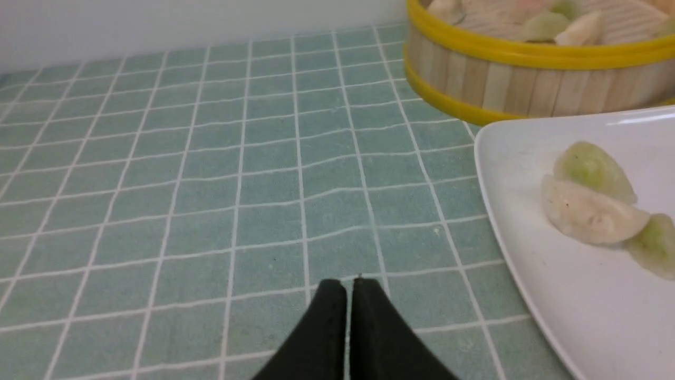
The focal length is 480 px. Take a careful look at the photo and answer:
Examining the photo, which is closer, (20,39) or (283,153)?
(283,153)

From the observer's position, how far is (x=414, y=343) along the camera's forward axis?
0.277ft

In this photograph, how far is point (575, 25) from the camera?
0.405 m

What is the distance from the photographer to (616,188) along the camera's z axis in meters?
0.303

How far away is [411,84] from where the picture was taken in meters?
0.448

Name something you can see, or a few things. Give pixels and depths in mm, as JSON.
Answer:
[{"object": "plate", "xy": [580, 306], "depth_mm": 262}]

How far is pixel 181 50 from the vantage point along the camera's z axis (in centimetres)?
53.3

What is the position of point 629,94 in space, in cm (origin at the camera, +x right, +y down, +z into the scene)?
(21.4, -7.5, 35.4)

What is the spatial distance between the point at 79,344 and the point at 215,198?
12.7cm

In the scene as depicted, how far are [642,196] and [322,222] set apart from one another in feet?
0.694

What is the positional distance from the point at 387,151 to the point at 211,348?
199 millimetres

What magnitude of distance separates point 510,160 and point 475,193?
1.50 inches

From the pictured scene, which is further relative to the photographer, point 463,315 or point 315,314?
point 463,315

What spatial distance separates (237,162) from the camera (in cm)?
37.8

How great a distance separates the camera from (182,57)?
0.522m

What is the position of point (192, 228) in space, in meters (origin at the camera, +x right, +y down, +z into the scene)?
(-0.101, 0.022, 0.326)

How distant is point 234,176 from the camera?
1.199ft

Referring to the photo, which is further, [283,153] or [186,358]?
[283,153]
